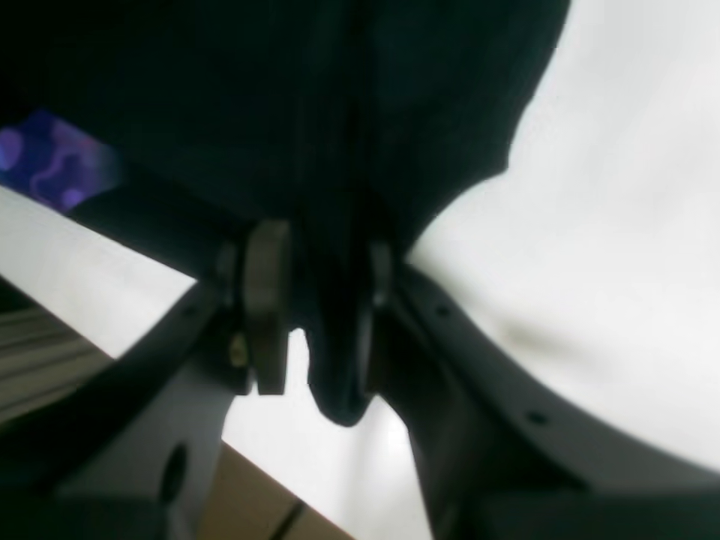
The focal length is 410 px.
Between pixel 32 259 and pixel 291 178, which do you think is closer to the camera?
pixel 291 178

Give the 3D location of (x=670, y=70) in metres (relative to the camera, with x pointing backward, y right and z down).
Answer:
(-0.149, 0.104, -0.068)

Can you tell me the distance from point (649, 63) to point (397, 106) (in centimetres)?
8.6

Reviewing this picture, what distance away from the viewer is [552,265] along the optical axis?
16.5cm

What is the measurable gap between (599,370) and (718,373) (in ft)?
0.116

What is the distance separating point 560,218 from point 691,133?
4.8 cm

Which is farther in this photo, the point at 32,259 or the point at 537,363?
the point at 32,259

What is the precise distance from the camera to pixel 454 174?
6.27 inches

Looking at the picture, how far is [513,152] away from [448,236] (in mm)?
39

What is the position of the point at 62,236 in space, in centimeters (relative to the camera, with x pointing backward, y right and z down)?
(-23.2, -18.1, -2.0)

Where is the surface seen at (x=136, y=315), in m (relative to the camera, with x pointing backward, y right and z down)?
(-0.221, -0.126, 0.026)

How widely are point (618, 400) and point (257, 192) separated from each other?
6.43 inches

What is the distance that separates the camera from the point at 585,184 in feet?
0.520

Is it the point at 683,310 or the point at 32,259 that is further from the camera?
the point at 32,259

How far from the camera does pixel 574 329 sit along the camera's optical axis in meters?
0.165

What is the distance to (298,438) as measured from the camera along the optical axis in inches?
7.82

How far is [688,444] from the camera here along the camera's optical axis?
16.0cm

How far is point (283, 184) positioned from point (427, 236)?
6.4 cm

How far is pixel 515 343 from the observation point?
172 millimetres

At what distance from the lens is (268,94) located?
0.563 feet

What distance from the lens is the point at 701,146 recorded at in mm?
149
